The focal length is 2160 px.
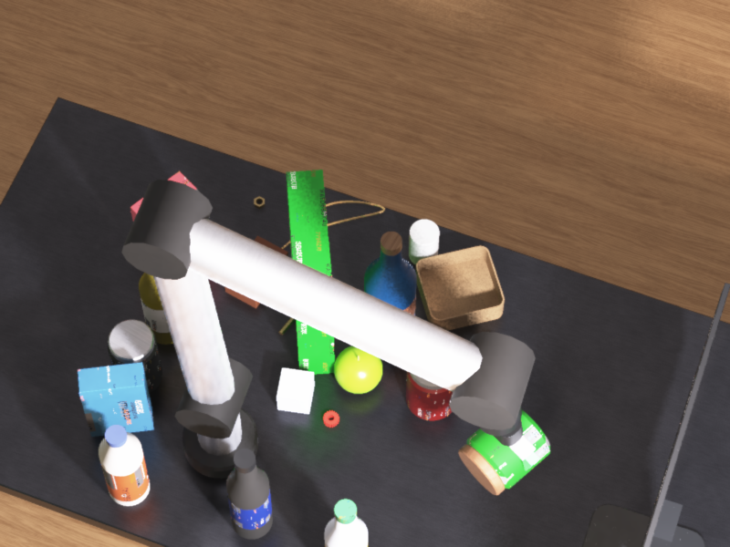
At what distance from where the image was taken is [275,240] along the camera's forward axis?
131.97 inches

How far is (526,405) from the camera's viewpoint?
10.571 ft

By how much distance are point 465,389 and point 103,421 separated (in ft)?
2.440

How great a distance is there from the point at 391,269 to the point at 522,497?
39.8 centimetres

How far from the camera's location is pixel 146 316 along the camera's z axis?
3.210m

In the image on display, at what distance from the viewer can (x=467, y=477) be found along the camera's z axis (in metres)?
3.168

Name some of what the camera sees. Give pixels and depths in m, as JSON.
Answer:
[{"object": "bottle", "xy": [346, 527], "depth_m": 2.916}, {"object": "tray", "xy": [460, 288], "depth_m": 3.310}]

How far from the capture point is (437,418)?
3.200 meters

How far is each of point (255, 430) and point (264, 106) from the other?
138.7 centimetres

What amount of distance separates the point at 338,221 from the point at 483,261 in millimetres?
235

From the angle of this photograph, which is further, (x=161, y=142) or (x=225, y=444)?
(x=161, y=142)

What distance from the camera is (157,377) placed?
3.207 meters

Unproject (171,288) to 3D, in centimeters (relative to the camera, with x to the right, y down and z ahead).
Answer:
(-24.2, 1.9, 269.1)

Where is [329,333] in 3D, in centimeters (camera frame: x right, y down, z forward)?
(-4.3, 7.3, 263.2)

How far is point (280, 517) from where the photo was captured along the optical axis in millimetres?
3139

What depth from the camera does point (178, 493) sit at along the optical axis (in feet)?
10.354

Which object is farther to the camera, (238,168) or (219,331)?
(238,168)

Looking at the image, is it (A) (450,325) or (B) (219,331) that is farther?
(A) (450,325)
